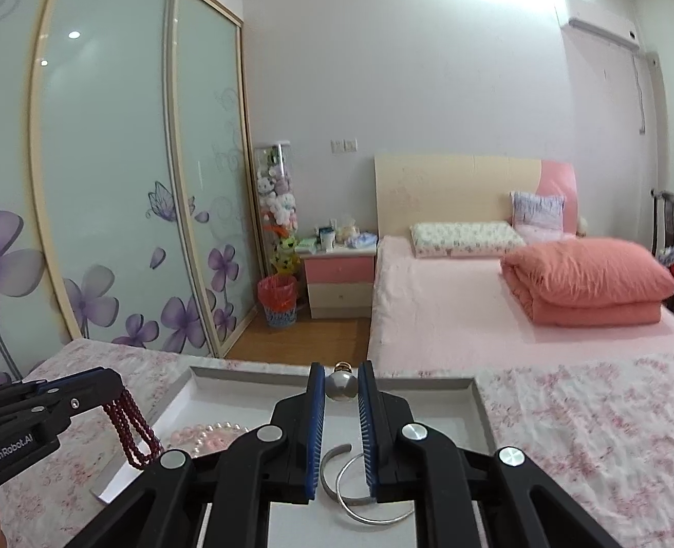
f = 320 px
What's the depth to the pearl pendant near (341,384)? -> Roughly 0.12 meters.
What's the depth to the spot at (425,211)? -> Roughly 2.03 meters.
What's the depth to the spot at (193,277)? -> Roughly 1.54 meters.
What's the depth to the spot at (120,126)? -> Roughly 0.98 meters.
What's the depth to the spot at (357,186)? -> Roughly 2.14 meters.
What's the depth to the spot at (412,66)? -> Roughly 1.79 meters.
